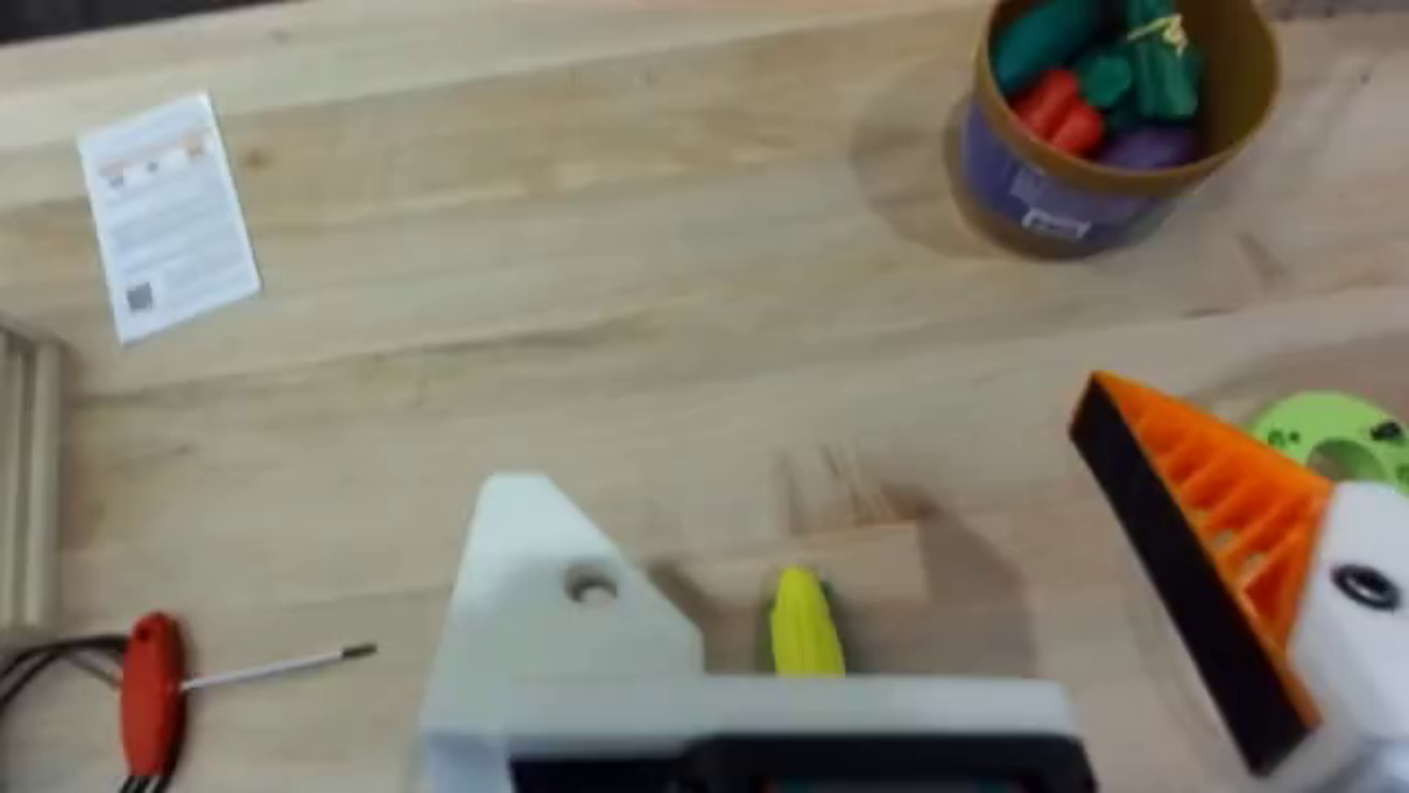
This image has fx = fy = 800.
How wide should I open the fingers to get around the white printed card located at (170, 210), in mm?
Best guess: 99 mm.

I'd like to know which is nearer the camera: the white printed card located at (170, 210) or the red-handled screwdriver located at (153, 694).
The closer one is the red-handled screwdriver.

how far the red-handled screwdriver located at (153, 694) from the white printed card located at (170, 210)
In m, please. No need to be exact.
Approximately 0.32 m.

